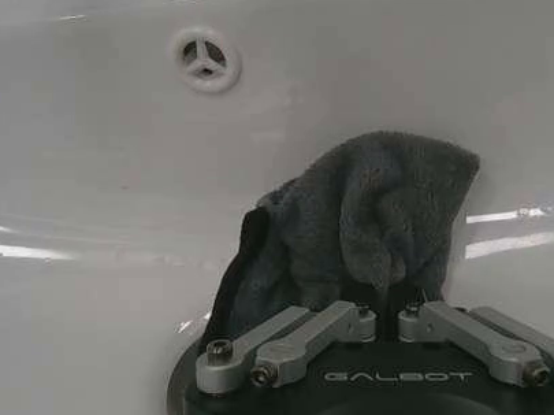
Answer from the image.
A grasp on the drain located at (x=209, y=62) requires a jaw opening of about 3 centimetres.
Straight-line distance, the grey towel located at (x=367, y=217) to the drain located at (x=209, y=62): 8 centimetres.
